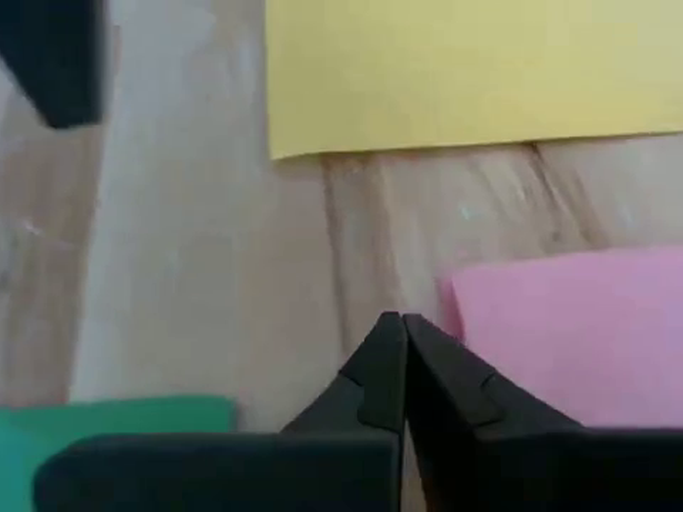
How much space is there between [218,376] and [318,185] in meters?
0.06

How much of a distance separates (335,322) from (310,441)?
0.297 feet

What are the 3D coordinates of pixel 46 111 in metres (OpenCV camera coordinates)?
(-0.047, -0.023, 0.075)

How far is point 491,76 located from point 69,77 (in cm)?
13.7

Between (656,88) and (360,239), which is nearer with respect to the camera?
(360,239)

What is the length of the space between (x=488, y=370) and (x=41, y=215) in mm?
136

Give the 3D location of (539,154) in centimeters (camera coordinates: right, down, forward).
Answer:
(6.5, -3.4, 15.0)

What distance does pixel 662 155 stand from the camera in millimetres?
149

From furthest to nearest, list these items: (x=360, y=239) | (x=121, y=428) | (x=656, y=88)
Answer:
(x=656, y=88) → (x=360, y=239) → (x=121, y=428)

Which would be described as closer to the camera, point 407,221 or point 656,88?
point 407,221

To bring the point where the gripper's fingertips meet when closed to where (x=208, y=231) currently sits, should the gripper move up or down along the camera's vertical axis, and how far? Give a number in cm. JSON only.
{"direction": "up", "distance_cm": 2.6}

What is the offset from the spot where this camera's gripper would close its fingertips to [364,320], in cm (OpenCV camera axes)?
(-0.9, -0.1, 1.7)

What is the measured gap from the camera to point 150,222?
0.14 metres

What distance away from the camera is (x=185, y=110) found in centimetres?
16.0

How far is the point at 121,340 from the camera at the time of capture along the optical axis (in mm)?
125

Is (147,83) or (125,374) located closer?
(125,374)

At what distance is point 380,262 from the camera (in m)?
0.13

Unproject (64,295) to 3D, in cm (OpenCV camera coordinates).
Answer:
(-7.6, 1.1, 13.1)

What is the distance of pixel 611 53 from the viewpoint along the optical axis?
0.552 feet

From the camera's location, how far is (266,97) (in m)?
0.16

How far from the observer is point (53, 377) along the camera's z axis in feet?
0.40

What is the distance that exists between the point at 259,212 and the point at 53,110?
70mm

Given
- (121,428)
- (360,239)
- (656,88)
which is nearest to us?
(121,428)

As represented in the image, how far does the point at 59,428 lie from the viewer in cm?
11.4

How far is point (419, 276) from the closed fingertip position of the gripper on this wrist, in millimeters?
27

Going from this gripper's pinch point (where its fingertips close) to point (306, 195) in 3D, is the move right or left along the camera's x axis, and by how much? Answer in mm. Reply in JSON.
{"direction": "left", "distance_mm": 26}

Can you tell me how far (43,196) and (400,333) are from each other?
121 millimetres
